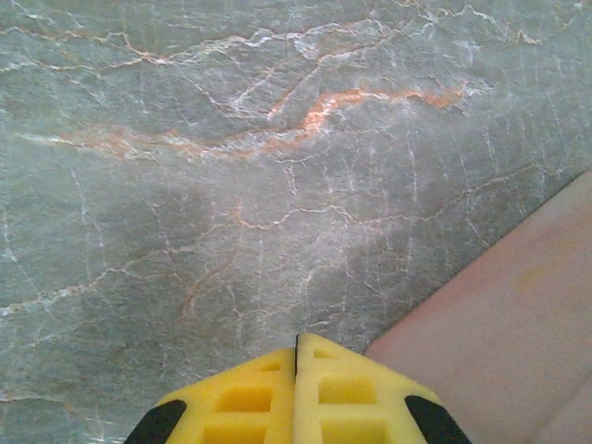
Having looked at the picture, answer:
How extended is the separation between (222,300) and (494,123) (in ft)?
0.495

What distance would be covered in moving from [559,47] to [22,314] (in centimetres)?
26.5

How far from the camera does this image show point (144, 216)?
0.405 ft

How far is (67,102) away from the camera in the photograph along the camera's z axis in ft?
0.379

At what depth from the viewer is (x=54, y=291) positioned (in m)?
0.115

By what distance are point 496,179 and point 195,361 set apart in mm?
157

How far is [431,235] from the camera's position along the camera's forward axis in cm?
16.2

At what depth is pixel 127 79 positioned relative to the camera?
121 mm

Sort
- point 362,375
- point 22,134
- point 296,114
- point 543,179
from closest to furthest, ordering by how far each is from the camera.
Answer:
point 362,375, point 22,134, point 296,114, point 543,179

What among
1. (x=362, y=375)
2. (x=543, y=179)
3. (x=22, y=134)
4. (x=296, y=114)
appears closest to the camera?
(x=362, y=375)

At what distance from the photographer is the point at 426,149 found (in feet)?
0.530

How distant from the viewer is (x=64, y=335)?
11.6 centimetres

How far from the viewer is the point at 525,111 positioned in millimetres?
181

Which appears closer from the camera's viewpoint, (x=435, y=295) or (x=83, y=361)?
(x=83, y=361)

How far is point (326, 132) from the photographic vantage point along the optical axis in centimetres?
14.5

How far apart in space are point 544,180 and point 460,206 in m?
0.057

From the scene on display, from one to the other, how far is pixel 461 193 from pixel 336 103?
0.073 m

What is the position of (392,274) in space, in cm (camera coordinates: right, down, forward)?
(4.3, 2.2, 15.6)

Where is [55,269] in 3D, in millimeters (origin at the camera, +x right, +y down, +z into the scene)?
(-75, 15, 115)

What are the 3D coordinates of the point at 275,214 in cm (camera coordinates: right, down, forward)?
(-0.6, -0.3, 13.8)

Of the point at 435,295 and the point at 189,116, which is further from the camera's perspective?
the point at 435,295

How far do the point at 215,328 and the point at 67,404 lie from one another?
2.03 inches
